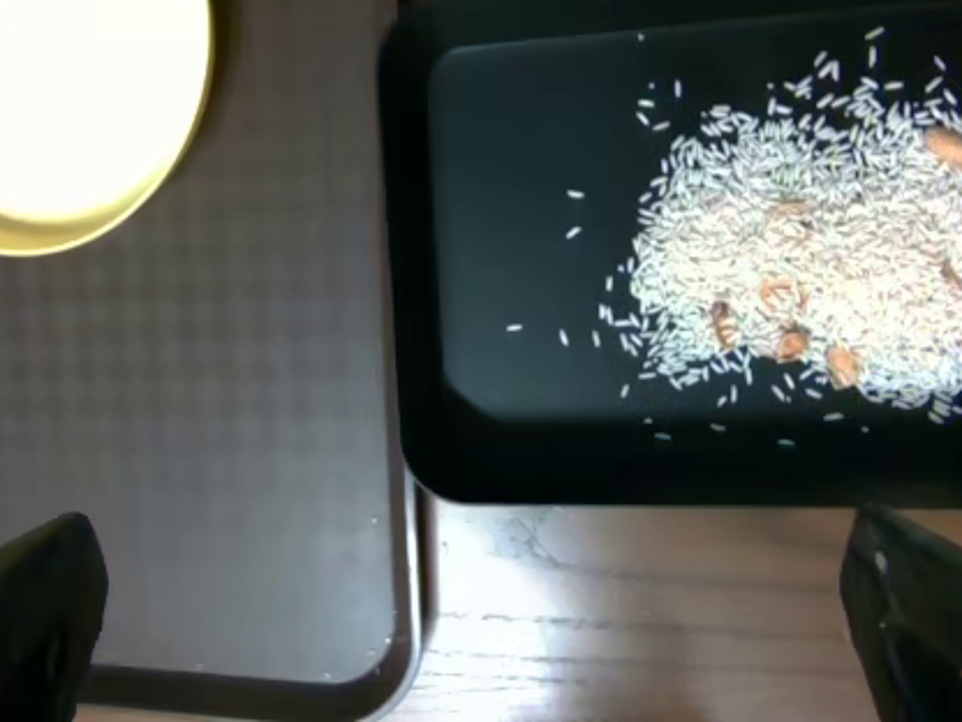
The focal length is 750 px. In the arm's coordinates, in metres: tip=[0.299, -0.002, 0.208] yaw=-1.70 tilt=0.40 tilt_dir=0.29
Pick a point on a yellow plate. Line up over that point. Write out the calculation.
Yellow plate: pixel (19, 19)
Where the gripper would land: (549, 353)
Error right in the picture ≈ -0.233 m
Error up in the picture ≈ 0.143 m
Picture right, in the arm's axes = (cos(yaw), sin(yaw)) = (cos(-1.70), sin(-1.70)) = (-0.129, -0.992)
Picture up, in the arm's axes = (-sin(yaw), cos(yaw)) = (0.992, -0.129)
Move = error right * picture right + error up * picture up = -0.233 * (-0.129, -0.992) + 0.143 * (0.992, -0.129) = (0.172, 0.213) m
Target = tip + move = (0.299, -0.002) + (0.172, 0.213) = (0.471, 0.211) m
Distance to move = sqrt(0.172^2 + 0.213^2) = 0.274 m
Lined up before the move (within 0.02 m)? 0.274 >= 0.02, so no
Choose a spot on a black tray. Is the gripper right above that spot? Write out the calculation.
Black tray: pixel (519, 70)
Where the gripper would land: (549, 353)
Error right in the picture ≈ -0.013 m
Error up in the picture ≈ 0.113 m
Picture right, in the arm's axes = (cos(yaw), sin(yaw)) = (cos(-1.70), sin(-1.70)) = (-0.129, -0.992)
Picture up, in the arm's axes = (-sin(yaw), cos(yaw)) = (0.992, -0.129)
Move = error right * picture right + error up * picture up = -0.013 * (-0.129, -0.992) + 0.113 * (0.992, -0.129) = (0.114, -0.002) m
Target = tip + move = (0.299, -0.002) + (0.114, -0.002) = (0.413, -0.004) m
Distance to move = sqrt(0.114^2 + (-0.002)^2) = 0.114 m
Lined up (within 0.02 m)? 0.114 >= 0.02, so no
